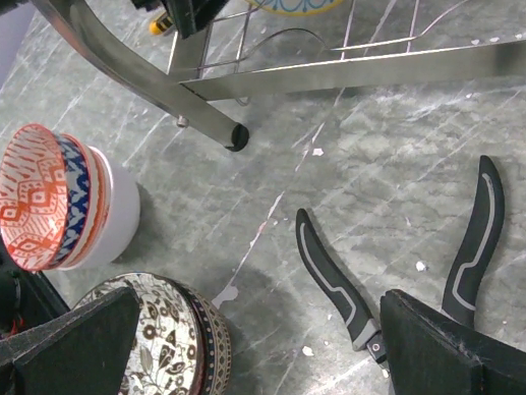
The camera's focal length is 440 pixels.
How far to the left or right of where the gripper is pointing is the leaf-patterned bowl at pixel <158, 394>?
a. right 6.5cm
b. left 6.5cm
Answer:
b
how far in front of the tool tip is the leaf-patterned bowl at pixel <158, 394>, along the approach
a. 1.8cm
b. 3.0cm
Answer:
a
